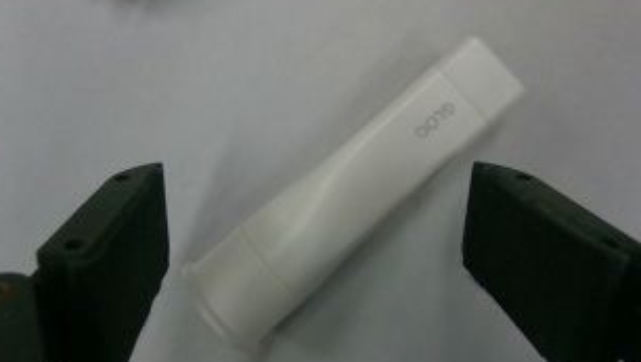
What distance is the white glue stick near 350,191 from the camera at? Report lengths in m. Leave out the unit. 0.103
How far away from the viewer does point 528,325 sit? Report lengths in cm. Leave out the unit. 8.3
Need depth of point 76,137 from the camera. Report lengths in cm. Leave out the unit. 12.1
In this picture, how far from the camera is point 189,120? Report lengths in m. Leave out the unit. 0.122
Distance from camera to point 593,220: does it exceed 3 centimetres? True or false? true
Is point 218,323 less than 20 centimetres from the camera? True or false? true
